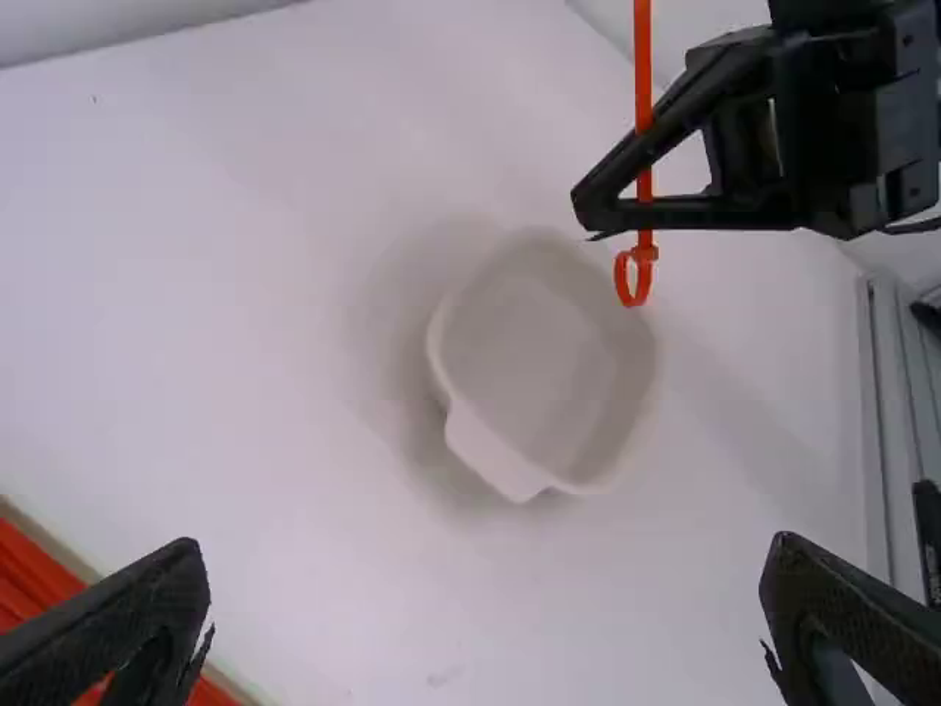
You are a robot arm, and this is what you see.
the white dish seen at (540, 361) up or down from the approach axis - Down.
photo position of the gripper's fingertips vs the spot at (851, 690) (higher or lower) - Higher.
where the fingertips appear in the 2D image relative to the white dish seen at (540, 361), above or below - Below.
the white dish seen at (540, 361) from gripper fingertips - 0.309 m.
